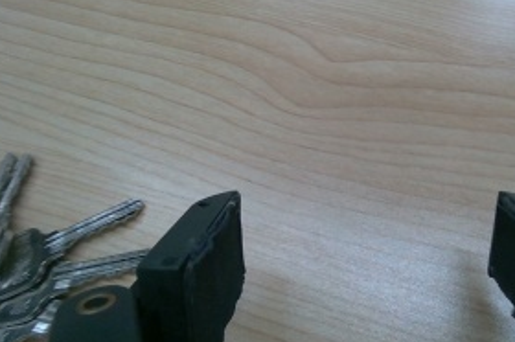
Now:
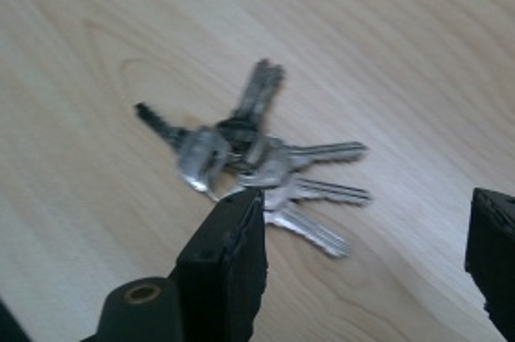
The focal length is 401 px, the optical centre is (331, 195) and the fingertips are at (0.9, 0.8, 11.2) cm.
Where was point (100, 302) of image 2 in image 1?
out of view
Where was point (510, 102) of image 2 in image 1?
[291, 98]
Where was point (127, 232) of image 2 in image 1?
out of view
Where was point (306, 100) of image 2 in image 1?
[65, 178]
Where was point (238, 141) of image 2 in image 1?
out of view
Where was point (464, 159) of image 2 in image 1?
[260, 171]
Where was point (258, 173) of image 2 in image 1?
[6, 280]
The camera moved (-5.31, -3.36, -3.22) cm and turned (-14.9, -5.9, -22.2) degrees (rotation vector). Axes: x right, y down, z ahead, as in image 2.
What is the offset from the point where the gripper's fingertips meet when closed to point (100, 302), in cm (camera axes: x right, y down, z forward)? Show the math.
In image 1: out of view, so can't triangulate
Depth ≈ 15.2 cm
Right of the camera ≈ -8.9 cm
Down from the camera ≈ 4.1 cm
Offset = (right, down, depth) - fingertips = (-8.9, 4.1, 15.2) - (0.9, 0.8, 11.2) = (-9.8, 3.3, 4.0) cm
Between the fingers? no
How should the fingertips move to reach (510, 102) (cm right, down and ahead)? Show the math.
In image 1: (291, 98)
Lens distortion: small
Without the rotation = (291, 98) rotated by (14.9, 5.9, 22.2) degrees = (395, -21)
Shift in y = -21 - 102 = -123 px
Pixels from centre = -21 - 195 = -216 px
Depth = (focal length × move down - pixels from centre × move ahead) / shift = (401 × (-3.36) - (-216) × (-3.22)) / (-123) = (-1347.36 - 695.52) / (-123) = -2042.88 / (-123) = 16.6 cm
Right of the camera = (x - centre x) × depth / focal length = (510 - 331) × 16.6 / 401 = 7.4 cm
Down from the camera = (y - centre y) × depth / focal length = (102 - 195) × 16.6 / 401 = -3.8 cm
Offset = (right, down, depth) - fingertips = (7.4, -3.8, 16.6) - (0.9, 0.8, 11.2) = (6.5, -4.6, 5.4) cm
Between the fingers? no
